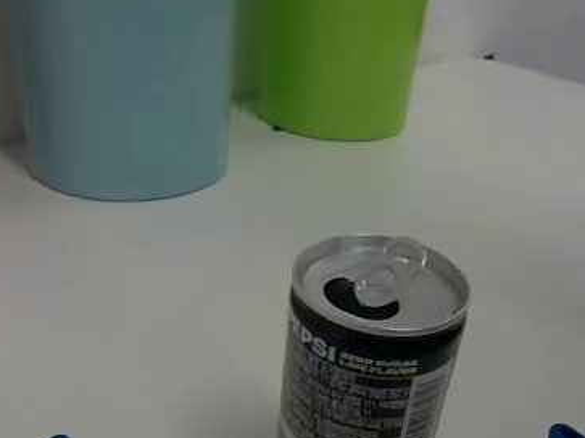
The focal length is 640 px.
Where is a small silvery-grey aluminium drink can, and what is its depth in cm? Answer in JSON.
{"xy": [371, 348], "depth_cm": 16.9}
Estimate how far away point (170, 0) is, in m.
0.39
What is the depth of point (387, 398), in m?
0.18
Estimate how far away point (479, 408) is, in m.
0.29
